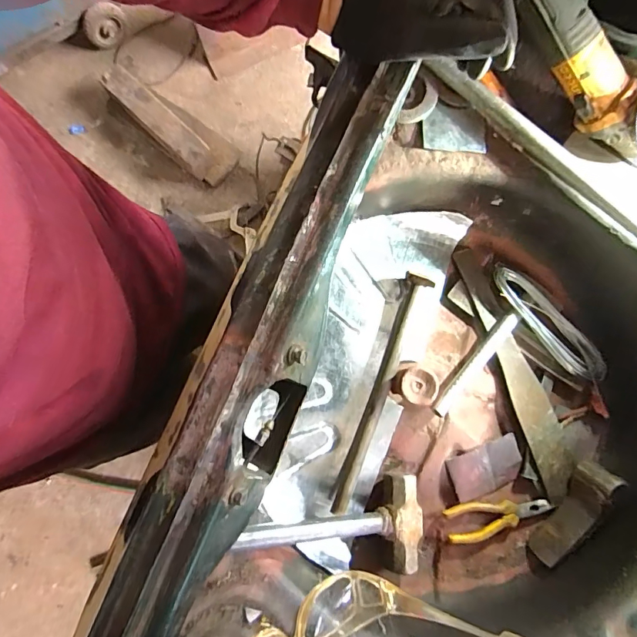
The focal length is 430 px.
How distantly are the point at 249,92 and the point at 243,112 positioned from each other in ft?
0.24

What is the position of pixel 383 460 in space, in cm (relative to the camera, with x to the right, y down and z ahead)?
(9.8, 21.4, 65.4)

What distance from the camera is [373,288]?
68.3 cm

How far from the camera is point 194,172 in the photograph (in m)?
1.48

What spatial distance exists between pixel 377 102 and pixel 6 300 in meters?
0.29

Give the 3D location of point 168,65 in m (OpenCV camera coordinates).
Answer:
(-0.568, -0.959, 1.634)

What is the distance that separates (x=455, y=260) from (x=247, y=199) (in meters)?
0.92

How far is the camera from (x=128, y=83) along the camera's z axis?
4.721 feet

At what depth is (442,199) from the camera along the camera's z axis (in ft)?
2.21

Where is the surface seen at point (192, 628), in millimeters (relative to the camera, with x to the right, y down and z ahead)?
(-144, 355, 494)

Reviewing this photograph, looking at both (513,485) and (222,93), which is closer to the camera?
(513,485)

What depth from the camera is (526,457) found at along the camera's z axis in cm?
66.1

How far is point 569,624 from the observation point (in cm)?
52.2

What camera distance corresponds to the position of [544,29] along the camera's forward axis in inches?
20.49

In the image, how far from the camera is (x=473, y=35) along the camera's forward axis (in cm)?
29.9

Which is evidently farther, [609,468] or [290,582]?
[609,468]

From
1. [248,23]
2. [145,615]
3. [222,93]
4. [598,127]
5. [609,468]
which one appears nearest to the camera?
[145,615]

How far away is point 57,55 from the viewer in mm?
1599

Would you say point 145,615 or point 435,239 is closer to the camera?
point 145,615

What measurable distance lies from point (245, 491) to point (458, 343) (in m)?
0.49

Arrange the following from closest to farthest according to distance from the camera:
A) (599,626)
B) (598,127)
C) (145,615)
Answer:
1. (145,615)
2. (599,626)
3. (598,127)

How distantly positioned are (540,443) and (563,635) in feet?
0.80

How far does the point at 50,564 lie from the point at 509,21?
1.65 metres
